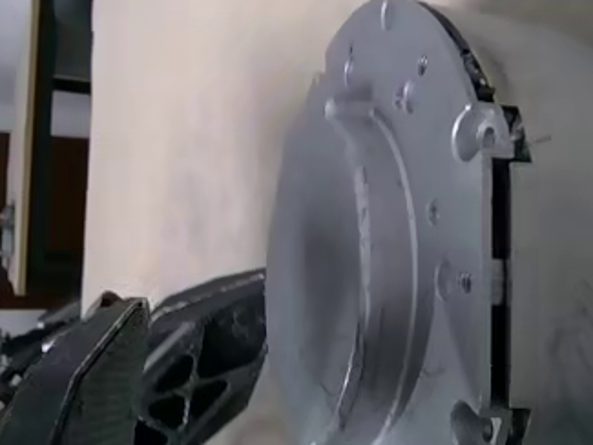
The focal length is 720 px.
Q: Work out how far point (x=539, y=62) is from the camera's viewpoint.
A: approx. 8.7cm
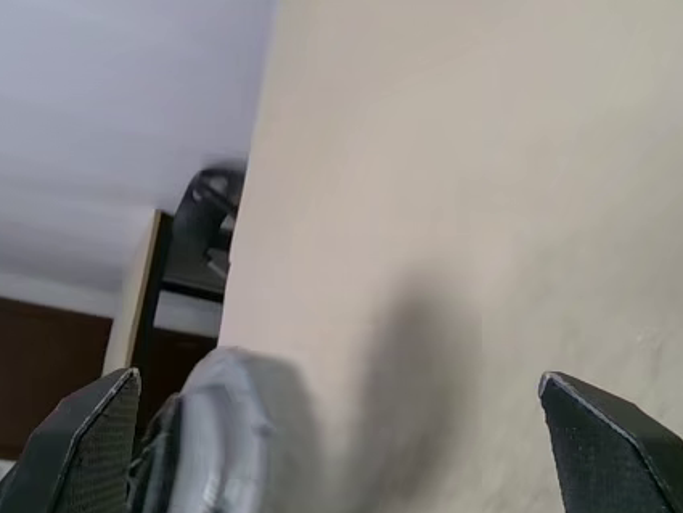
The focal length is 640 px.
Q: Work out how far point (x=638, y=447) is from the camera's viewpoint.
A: approx. 8.0cm
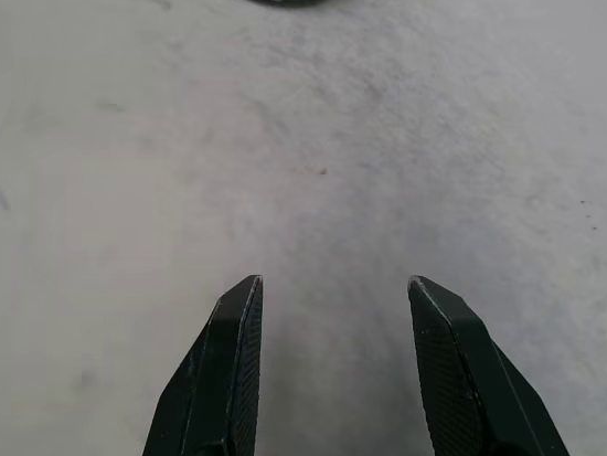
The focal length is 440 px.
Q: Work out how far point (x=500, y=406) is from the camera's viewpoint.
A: approx. 6.5cm
